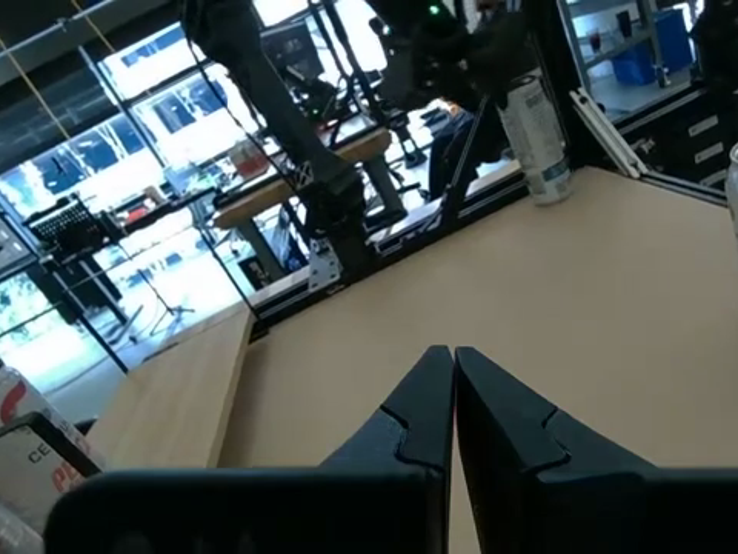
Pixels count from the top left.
[request] Okay, pixel (280,296) versus pixel (658,68): which one's closer to the camera?
[reply] pixel (280,296)
[request] Is the gap between the camera and pixel (166,276) smaller than 690 centimetres?
[reply] yes
[request] How far from the camera would you say pixel (116,259) is in centimeters?
[reply] approx. 347 centimetres
[request] Estimate the camera's range to pixel (500,385). I need it in centimeters.
[reply] approx. 8 centimetres
[request] quick check: pixel (398,305) or pixel (122,216) closer to cam?
[reply] pixel (398,305)
[request] need distance pixel (116,259) to pixel (658,68)
I need it in centimeters.
[reply] approx. 401 centimetres
[request] I want to know how far pixel (122,216) is from pixel (500,385). I need it in centimeters.
[reply] approx. 381 centimetres
